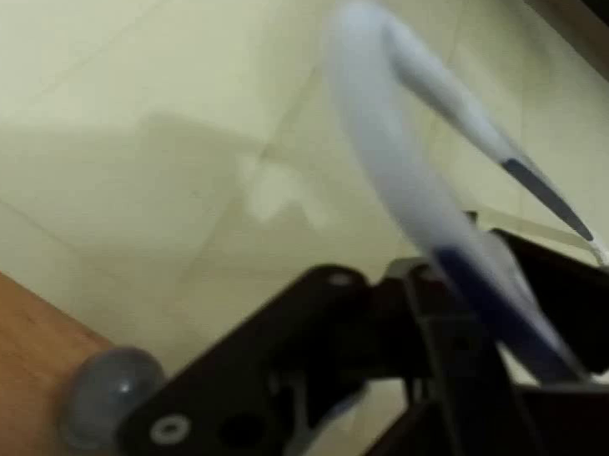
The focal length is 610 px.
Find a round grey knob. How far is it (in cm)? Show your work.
Position in the image: (120, 378)
Edges: (66, 443), (143, 350)
Apparent span = √((143 - 66)² + (443 - 350)²) = 121 px
True span ≈ 2.5 cm
Distance from the camera = focal length × true span / apparent span = 610 × 2.5 / 121 = 12.6 cm
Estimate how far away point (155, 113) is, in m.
0.274
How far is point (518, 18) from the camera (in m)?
0.677
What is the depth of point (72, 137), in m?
0.238
